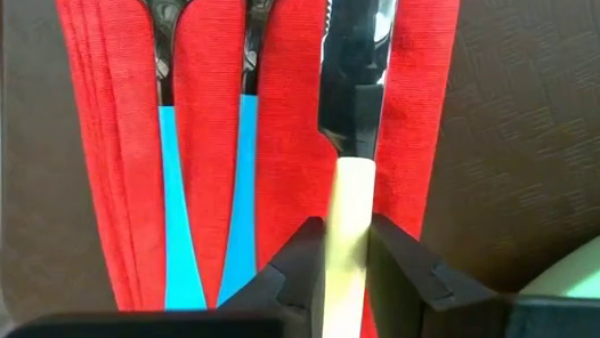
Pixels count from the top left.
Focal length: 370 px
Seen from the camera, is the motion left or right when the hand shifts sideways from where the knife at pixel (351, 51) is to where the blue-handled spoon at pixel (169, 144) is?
Left.
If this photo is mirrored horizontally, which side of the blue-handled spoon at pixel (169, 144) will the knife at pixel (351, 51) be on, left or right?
Left.
